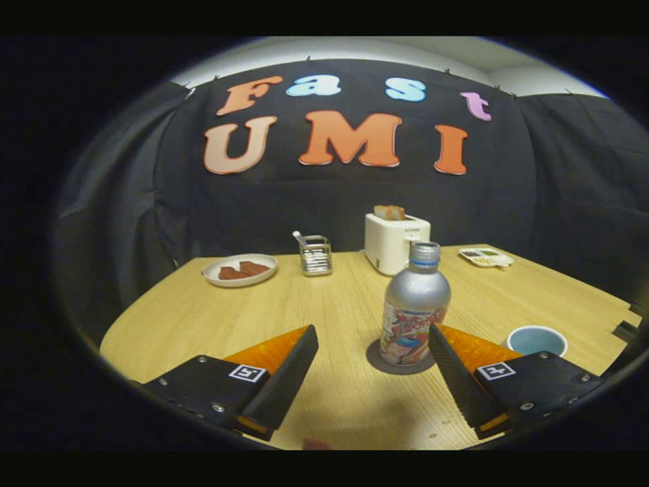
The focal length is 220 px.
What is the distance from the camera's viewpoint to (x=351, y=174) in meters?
0.668

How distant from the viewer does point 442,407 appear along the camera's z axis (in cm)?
14.2

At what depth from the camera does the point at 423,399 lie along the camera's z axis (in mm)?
161

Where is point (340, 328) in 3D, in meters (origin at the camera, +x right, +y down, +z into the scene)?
(0.020, 0.148, 0.315)

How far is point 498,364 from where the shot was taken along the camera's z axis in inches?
2.37

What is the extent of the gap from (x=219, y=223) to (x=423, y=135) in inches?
30.96

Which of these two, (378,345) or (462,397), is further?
(378,345)

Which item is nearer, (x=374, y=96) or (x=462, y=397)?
(x=462, y=397)

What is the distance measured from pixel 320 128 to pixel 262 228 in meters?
0.425

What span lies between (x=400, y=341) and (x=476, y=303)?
0.251 m

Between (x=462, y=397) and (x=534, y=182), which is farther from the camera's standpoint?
(x=534, y=182)

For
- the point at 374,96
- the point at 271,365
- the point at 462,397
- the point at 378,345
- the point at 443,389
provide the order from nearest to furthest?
the point at 462,397 → the point at 271,365 → the point at 443,389 → the point at 378,345 → the point at 374,96

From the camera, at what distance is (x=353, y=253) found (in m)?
0.692

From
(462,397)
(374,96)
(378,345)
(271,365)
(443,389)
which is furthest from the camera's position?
(374,96)

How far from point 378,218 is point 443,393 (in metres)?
0.473

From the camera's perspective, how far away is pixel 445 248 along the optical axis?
2.257ft

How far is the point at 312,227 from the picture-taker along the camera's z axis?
2.401 ft

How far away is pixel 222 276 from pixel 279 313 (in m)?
0.242

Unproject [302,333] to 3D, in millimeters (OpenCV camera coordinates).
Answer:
(-17, 69, 139)

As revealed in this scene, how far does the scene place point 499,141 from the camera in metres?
0.576

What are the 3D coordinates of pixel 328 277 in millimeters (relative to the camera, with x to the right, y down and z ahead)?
(9, 90, 505)

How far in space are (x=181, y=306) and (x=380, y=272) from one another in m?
0.483

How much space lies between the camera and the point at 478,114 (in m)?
0.552
